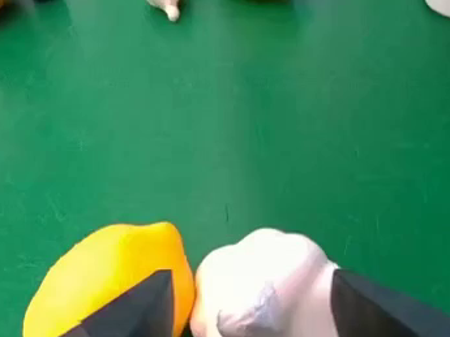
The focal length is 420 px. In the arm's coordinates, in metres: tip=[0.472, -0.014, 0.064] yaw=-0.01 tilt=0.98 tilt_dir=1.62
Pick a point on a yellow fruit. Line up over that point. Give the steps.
Yellow fruit: at (124, 251)
Spot straight below the gripper: (255, 305)
Error right in the image ≈ -0.040 m
Error up in the image ≈ 0.022 m
Image right, in the arm's axes = (cos(yaw), sin(yaw)) = (cos(-0.01), sin(-0.01)) = (1.000, -0.010)
Image up, in the arm's axes = (-sin(yaw), cos(yaw)) = (0.010, 1.000)
Move = error right × image right + error up × image up = -0.040 × (1.000, -0.010) + 0.022 × (0.010, 1.000) = (-0.040, 0.022) m
New position = tip + move = (0.472, -0.014) + (-0.040, 0.022) = (0.432, 0.008) m
Distance to move = √((-0.040)² + 0.022²) = 0.046 m
Lined up before the move (within 0.02 m)? 0.046 ≥ 0.02, so no
